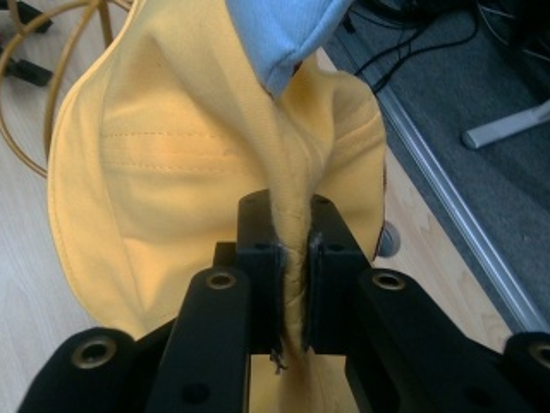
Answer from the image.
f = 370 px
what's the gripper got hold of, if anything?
It's pinching a fold of yellow fabric between its jaws.
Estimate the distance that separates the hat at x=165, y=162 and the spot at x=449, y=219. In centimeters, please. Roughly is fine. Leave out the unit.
129
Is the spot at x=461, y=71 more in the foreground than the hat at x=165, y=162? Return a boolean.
false
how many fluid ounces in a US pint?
16 fluid ounces
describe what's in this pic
A black gripper holds yellow fabric with a blue part, above a light wood-look floor next to dark carpet, with cables around.
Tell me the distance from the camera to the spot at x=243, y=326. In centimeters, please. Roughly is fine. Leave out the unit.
6
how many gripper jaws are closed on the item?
Two jaws are closed on it.
